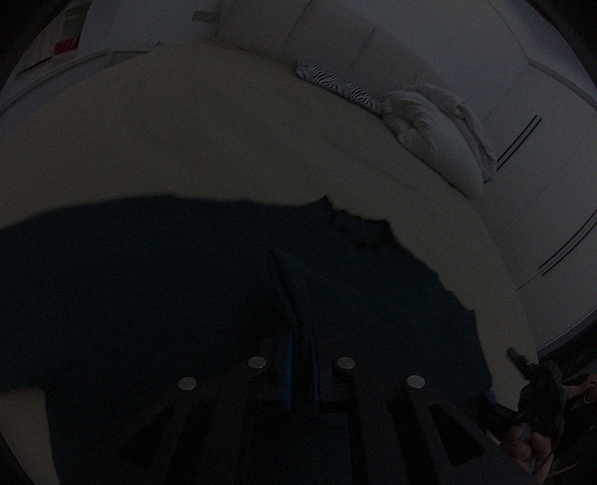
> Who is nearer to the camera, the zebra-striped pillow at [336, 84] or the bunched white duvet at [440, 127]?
the bunched white duvet
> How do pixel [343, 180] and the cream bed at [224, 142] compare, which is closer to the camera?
the cream bed at [224, 142]
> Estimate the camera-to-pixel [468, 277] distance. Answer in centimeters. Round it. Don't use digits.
forty-seven centimetres
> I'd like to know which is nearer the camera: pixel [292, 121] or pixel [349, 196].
pixel [349, 196]
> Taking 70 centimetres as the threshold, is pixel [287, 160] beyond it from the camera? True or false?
false
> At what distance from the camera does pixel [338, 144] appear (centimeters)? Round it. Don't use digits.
fifty-two centimetres
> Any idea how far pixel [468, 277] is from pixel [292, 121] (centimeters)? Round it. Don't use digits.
fifty-nine centimetres
